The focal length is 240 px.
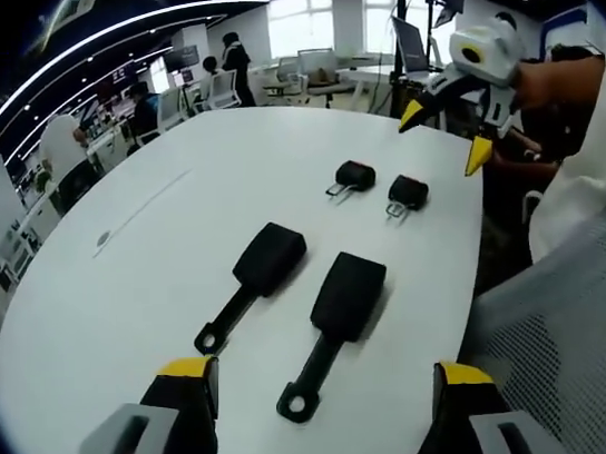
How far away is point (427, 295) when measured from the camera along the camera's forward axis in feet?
0.68

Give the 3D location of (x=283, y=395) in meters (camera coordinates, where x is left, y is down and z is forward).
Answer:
(0.018, 0.135, 0.154)

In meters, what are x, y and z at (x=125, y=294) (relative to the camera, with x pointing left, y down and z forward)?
(0.240, 0.082, 0.239)

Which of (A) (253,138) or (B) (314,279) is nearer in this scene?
(B) (314,279)

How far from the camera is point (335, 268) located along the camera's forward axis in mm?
212

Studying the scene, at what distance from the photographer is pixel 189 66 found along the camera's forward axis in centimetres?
286.2

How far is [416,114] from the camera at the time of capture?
23.2 cm

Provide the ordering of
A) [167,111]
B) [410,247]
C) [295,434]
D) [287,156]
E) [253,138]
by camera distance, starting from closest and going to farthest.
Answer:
[295,434]
[410,247]
[287,156]
[253,138]
[167,111]

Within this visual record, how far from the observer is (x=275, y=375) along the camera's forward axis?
0.17m

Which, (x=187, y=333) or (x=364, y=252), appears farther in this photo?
(x=364, y=252)

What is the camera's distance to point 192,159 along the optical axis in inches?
20.11

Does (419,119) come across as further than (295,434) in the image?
Yes

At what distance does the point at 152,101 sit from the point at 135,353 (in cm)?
239.1

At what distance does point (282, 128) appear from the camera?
0.59 meters

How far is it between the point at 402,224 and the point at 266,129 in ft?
1.54

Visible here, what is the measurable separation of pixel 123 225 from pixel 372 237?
43.4 cm

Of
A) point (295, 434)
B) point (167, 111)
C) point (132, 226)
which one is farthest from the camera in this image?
point (167, 111)

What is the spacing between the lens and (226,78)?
236.9cm

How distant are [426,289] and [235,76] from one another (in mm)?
3119

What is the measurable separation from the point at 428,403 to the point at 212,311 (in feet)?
0.74

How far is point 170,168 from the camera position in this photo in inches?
19.61

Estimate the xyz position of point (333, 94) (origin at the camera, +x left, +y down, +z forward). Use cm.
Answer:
(-38.0, -182.3, 282.7)

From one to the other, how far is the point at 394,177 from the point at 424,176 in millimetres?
60
